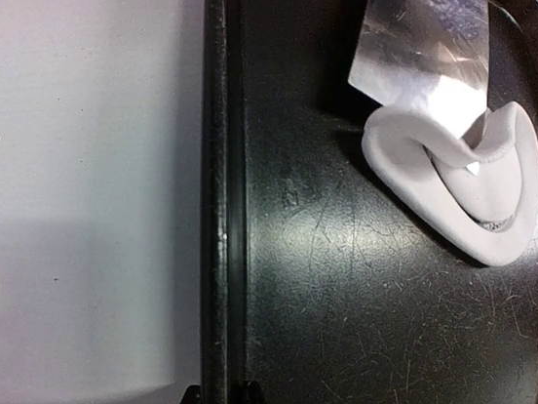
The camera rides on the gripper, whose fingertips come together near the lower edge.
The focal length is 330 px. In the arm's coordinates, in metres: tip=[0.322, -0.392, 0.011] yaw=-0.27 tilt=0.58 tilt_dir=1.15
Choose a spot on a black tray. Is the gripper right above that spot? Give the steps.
Black tray: pixel (390, 349)
Where the gripper would land: (220, 398)
Error right in the image ≈ 0.059 m
Error up in the image ≈ 0.012 m
Image right, in the arm's axes = (cos(yaw), sin(yaw)) = (cos(-0.27), sin(-0.27)) = (0.964, -0.267)
Image up, in the arm's axes = (-sin(yaw), cos(yaw)) = (0.267, 0.964)
Move = error right × image right + error up × image up = 0.059 × (0.964, -0.267) + 0.012 × (0.267, 0.964) = (0.060, -0.004) m
Target = tip + move = (0.322, -0.392) + (0.060, -0.004) = (0.382, -0.396) m
Length of the move = √(0.060² + (-0.004)²) = 0.060 m
Lined up (within 0.02 m)? 0.060 ≥ 0.02, so no
